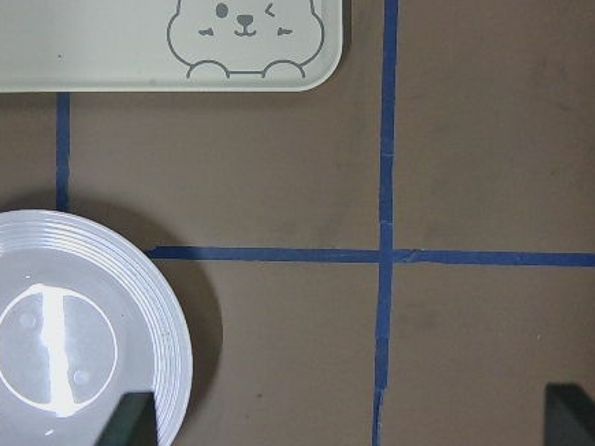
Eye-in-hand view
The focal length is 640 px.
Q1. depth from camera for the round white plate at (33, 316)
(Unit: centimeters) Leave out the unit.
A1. 47.8

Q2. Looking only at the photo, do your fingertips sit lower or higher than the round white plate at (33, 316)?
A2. lower

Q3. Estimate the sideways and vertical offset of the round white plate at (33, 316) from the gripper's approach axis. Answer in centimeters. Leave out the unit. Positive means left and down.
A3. [+21.3, +8.5]

